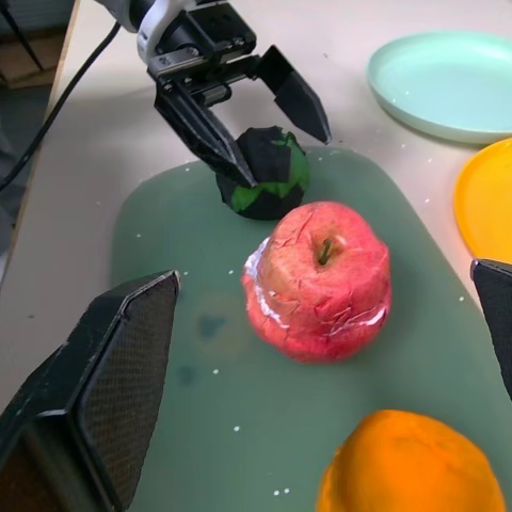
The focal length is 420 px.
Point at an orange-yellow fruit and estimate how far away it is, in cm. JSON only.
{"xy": [403, 461], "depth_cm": 14.7}
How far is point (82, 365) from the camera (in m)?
0.061
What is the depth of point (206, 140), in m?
0.249
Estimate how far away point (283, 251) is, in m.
0.193
